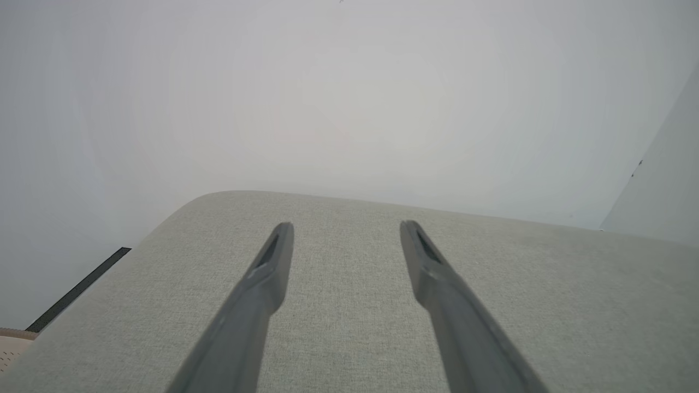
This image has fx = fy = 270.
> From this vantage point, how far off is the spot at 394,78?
21.8 in
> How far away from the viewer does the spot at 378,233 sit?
15.4 in
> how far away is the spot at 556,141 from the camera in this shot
24.2 in
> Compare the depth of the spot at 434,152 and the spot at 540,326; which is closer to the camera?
the spot at 540,326
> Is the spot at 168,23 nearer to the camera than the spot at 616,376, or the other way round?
the spot at 616,376
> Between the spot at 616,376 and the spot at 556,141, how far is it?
21.6 in
